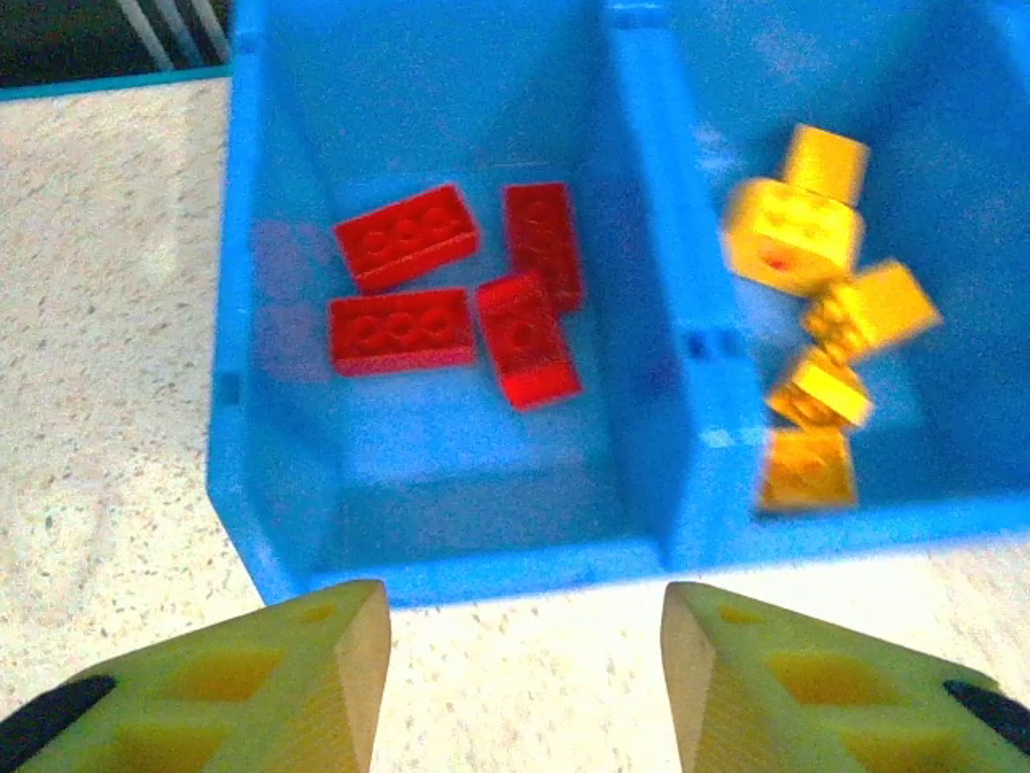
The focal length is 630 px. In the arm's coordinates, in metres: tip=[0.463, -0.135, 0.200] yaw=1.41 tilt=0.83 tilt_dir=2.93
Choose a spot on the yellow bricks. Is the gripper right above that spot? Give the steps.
Yellow bricks: at (789, 227)
Where the gripper would land: (500, 619)
Error right in the image ≈ 0.130 m
Error up in the image ≈ 0.171 m
Image right, in the arm's axes = (cos(yaw), sin(yaw)) = (cos(1.41), sin(1.41)) = (0.160, 0.987)
Image up, in the arm's axes = (-sin(yaw), cos(yaw)) = (-0.987, 0.160)
Move = error right × image right + error up × image up = 0.130 × (0.160, 0.987) + 0.171 × (-0.987, 0.160) = (-0.148, 0.156) m
Target = tip + move = (0.463, -0.135) + (-0.148, 0.156) = (0.315, 0.021) m
Distance to move = √((-0.148)² + 0.156²) = 0.215 m
Lined up (within 0.02 m)? 0.215 ≥ 0.02, so no
